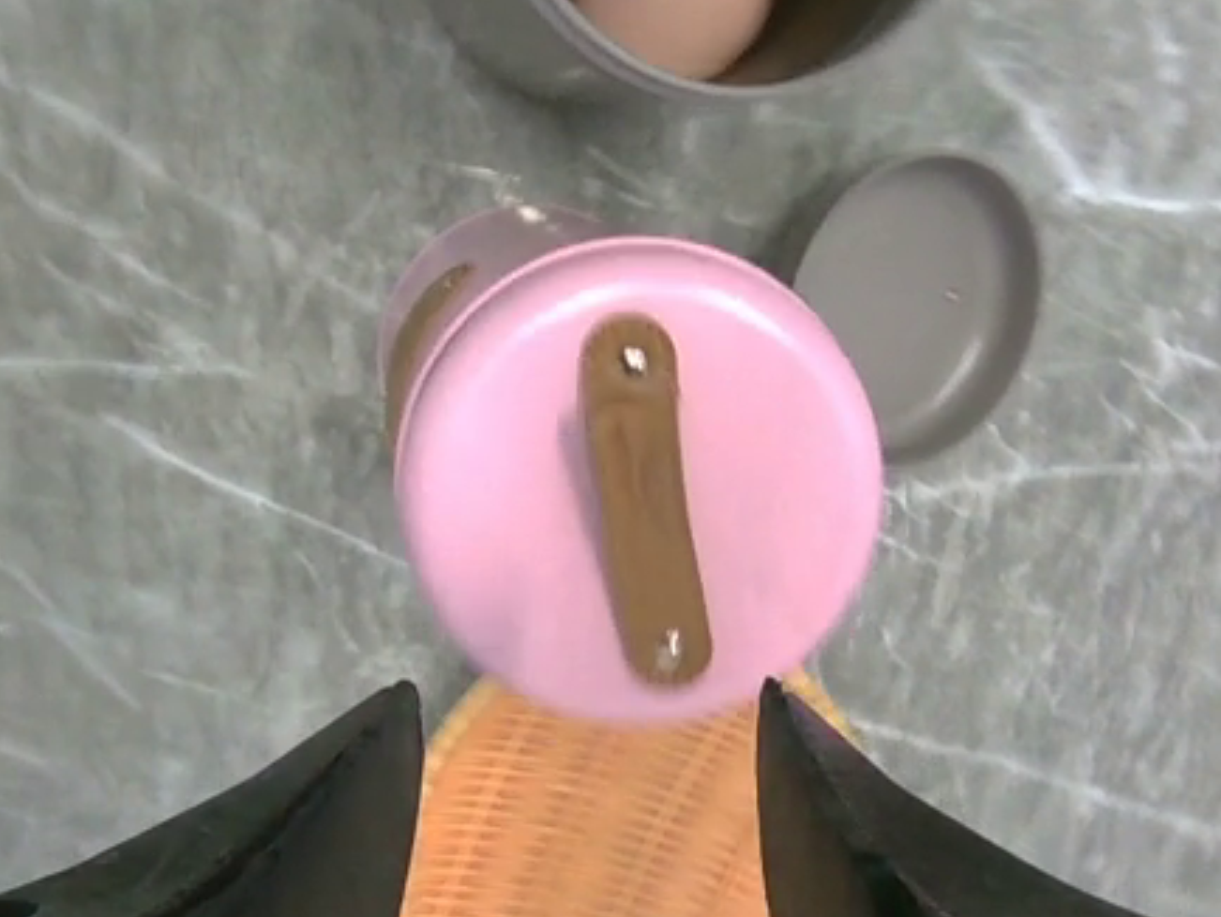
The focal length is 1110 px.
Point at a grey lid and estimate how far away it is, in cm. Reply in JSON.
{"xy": [918, 271], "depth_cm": 40.6}
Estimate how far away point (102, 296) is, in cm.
34.9
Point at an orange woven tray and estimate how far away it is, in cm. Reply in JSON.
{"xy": [586, 884], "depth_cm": 47.0}
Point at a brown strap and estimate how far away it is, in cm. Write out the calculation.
Position in the image: (631, 355)
Edge pixels: (622, 316), (666, 685)
Apparent size = sqrt((666 - 622)^2 + (685 - 316)^2) = 372 px
True size: about 8.0 cm
Distance from the camera = focal length * true size / apparent size = 1110 * 8.0 / 372 = 23.9 cm
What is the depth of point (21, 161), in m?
0.33
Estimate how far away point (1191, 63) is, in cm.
40.9
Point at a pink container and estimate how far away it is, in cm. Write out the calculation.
Position in the image: (637, 428)
Edge pixels: (613, 235), (662, 722)
Apparent size = sqrt((662 - 613)^2 + (722 - 235)^2) = 489 px
True size: about 10.7 cm
Distance from the camera = focal length * true size / apparent size = 1110 * 10.7 / 489 = 24.3 cm
